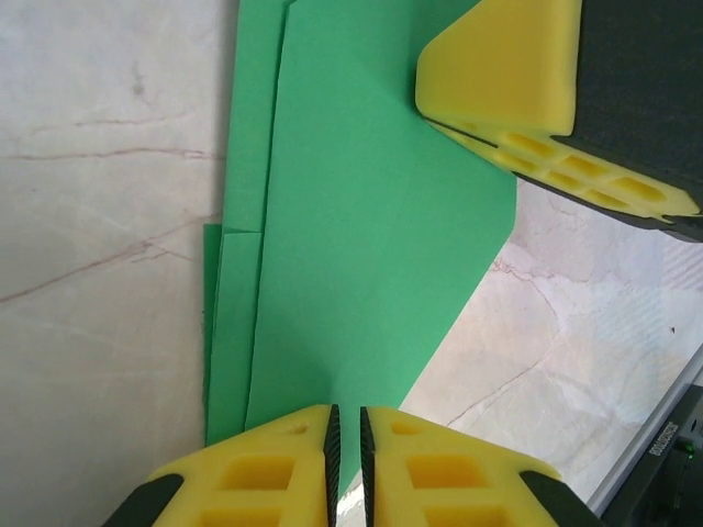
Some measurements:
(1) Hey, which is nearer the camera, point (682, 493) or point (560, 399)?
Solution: point (560, 399)
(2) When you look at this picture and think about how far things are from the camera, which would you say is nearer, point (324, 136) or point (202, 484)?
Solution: point (202, 484)
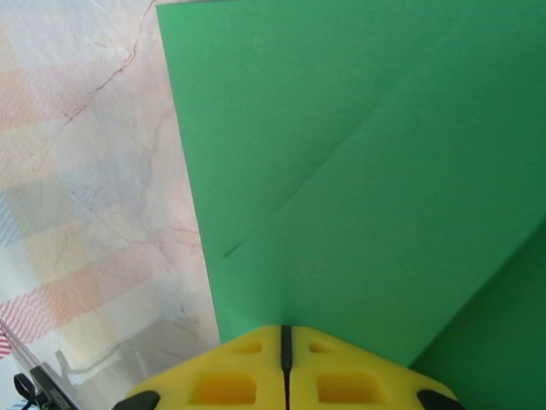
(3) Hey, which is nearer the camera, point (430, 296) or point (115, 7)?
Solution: point (430, 296)
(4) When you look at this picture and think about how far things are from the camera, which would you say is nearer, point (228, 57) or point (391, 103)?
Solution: point (391, 103)
